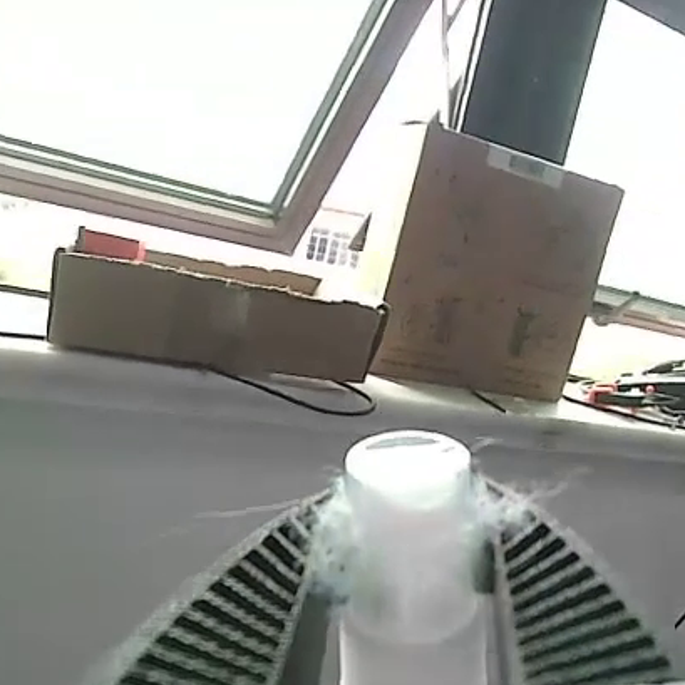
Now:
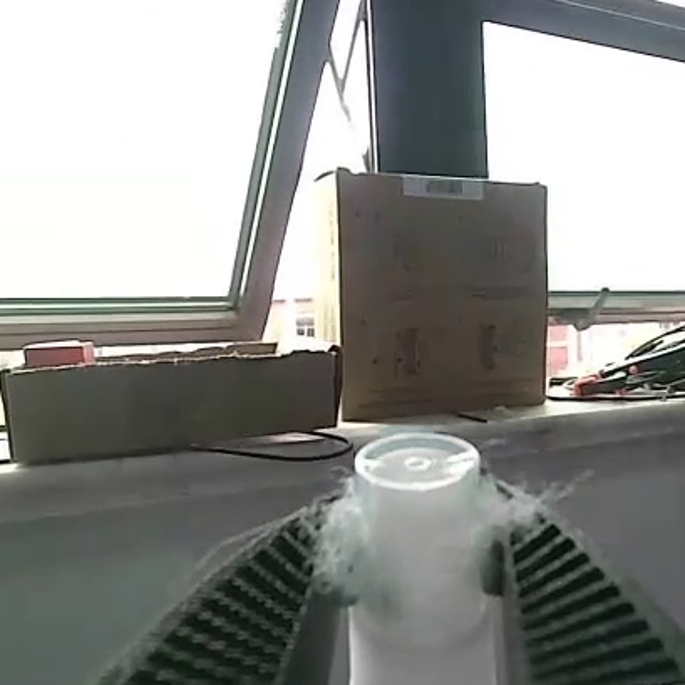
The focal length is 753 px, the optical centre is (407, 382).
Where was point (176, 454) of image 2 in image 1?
[205, 372]
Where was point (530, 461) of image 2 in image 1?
[530, 458]
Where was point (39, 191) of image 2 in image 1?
[110, 49]
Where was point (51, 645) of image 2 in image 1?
[43, 523]
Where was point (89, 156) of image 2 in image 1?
[169, 26]
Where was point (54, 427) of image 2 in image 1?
[95, 318]
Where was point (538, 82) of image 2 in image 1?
[635, 70]
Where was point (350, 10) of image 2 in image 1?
out of view
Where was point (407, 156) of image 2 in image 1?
[491, 118]
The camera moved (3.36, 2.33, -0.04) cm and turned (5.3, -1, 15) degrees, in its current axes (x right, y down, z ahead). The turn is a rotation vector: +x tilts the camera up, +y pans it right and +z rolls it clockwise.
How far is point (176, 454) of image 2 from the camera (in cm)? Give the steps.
In image 1: (205, 372)
Lens distortion: small
Corrected for the turn = (205, 372) rotated by (-5.3, 1, -15) degrees = (231, 492)
Shift in x = 231 − 176 = 55 px
Pixels from centre = 231 − 407 = -176 px
Depth = (focal length × move right − pixels from centre × move ahead) ÷ shift = (753 × 3.36 − (-176) × (-0.04)) ÷ 55 = (2530.08 − 7.04) ÷ 55 = 2523.04 ÷ 55 = 45.9 cm
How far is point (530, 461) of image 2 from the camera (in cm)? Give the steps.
In image 1: (530, 458)
Lens distortion: small
Corrected for the turn = (530, 458) rotated by (-5.3, 1, -15) degrees = (570, 492)
Shift in x = 570 − 530 = 40 px
Pixels from centre = 570 − 407 = 163 px
Depth = (focal length × move right − pixels from centre × move ahead) ÷ shift = (753 × 3.36 − 163 × (-0.04)) ÷ 40 = (2530.08 − (-6.52)) ÷ 40 = 2536.6 ÷ 40 = 63.4 cm
